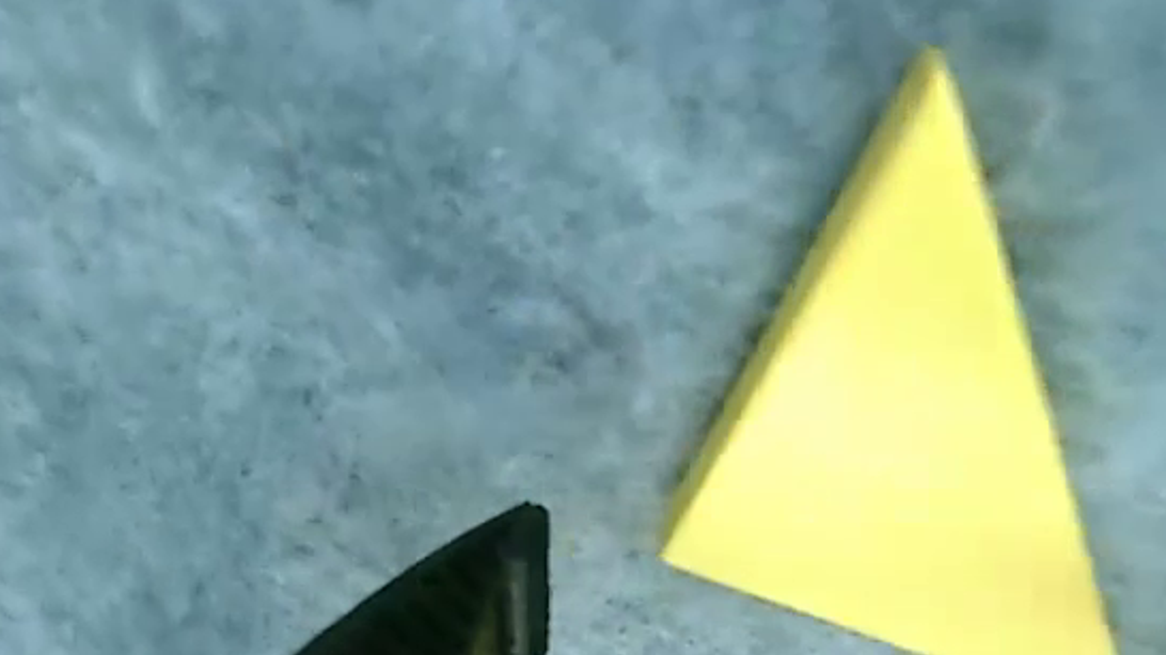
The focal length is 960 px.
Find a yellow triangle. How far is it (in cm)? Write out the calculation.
Position in the image: (874, 489)
Edge pixels: (684, 482), (1040, 383)
Size in the image = sqrt((1040 - 684)**2 + (482 - 383)**2) = 370 px
True size ~ 4.5 cm
Depth = focal length * true size / size in the image = 960 * 4.5 / 370 = 11.7 cm
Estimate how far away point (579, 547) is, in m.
0.14
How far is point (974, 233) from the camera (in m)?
0.10
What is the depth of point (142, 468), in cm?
15.0
